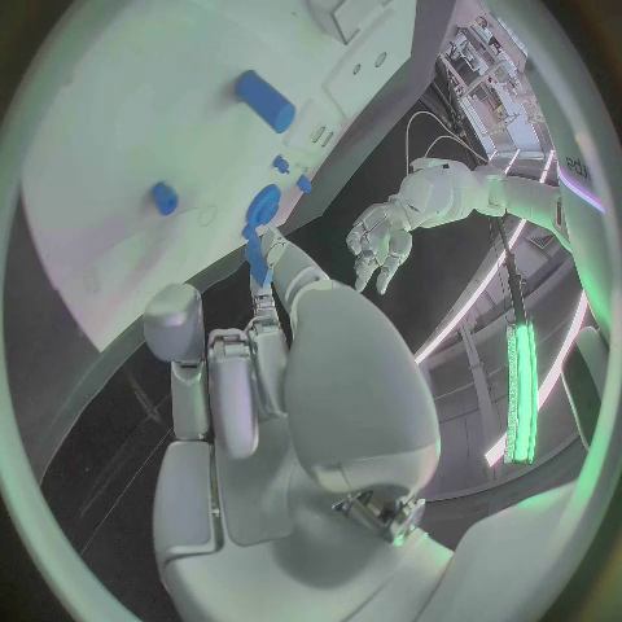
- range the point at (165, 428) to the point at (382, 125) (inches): 43
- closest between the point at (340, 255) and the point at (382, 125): point at (382, 125)
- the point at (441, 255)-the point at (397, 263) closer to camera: point at (397, 263)
